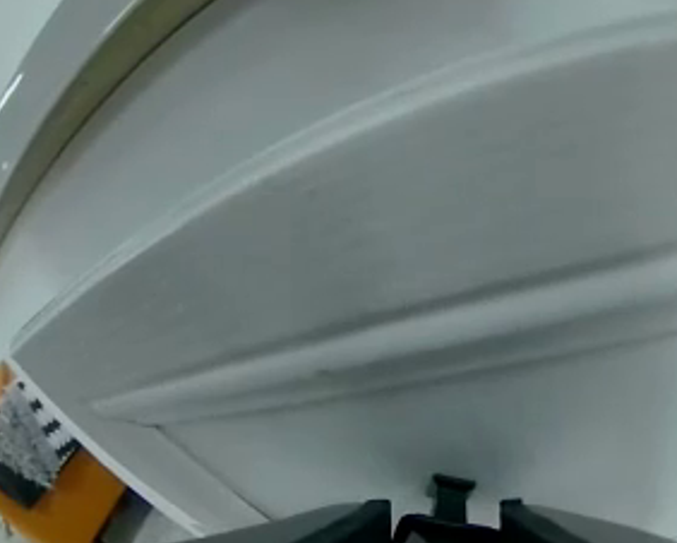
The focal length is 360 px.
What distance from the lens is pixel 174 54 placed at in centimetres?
20.8

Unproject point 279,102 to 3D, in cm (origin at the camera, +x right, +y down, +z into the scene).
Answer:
(-3.6, -9.6, 20.9)

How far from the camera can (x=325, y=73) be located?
7.60 inches

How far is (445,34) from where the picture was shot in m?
0.163

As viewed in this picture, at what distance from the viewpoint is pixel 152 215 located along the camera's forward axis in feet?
0.927

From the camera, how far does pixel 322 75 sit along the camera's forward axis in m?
0.194

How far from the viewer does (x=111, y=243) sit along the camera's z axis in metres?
0.314

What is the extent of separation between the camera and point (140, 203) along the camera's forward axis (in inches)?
11.03

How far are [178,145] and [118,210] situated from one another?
3.50 inches

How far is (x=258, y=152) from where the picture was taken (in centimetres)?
22.9

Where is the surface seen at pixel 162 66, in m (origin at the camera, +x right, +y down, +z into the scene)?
(-0.111, -0.124, 0.213)

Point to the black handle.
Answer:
(447, 534)
